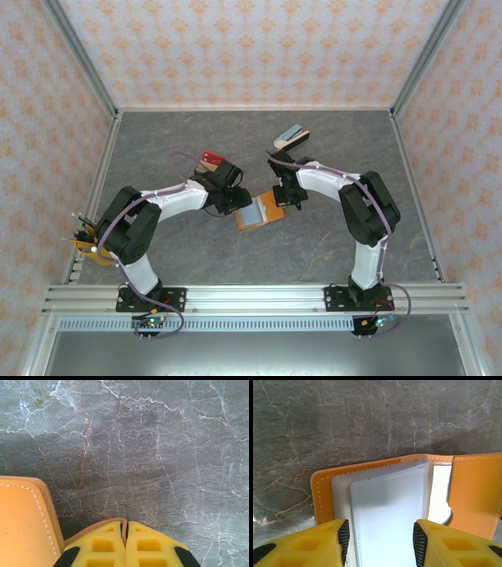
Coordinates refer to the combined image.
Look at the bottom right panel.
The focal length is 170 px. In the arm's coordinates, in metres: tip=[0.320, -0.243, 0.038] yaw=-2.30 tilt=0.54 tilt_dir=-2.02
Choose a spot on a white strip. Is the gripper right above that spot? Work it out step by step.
White strip: at (440, 494)
Where the gripper would land: (367, 511)
Gap right in the image ≈ 0.066 m
Gap up in the image ≈ -0.005 m (as if seen from straight overhead; perspective puts the point's pixel above the landing spot)
Image right, in the arm's axes = (cos(yaw), sin(yaw)) = (cos(-2.30), sin(-2.30)) = (-0.666, -0.746)
Image up, in the arm's axes = (-sin(yaw), cos(yaw)) = (0.746, -0.666)
Move = gap right × image right + gap up × image up = 0.066 × (-0.666, -0.746) + (-0.005) × (0.746, -0.666) = (-0.048, -0.046) m
New position = tip + move = (0.320, -0.243) + (-0.048, -0.046) = (0.272, -0.289) m
Length of the move = √((-0.048)² + (-0.046)²) = 0.066 m
Lined up (within 0.02 m)? 0.066 ≥ 0.02, so no
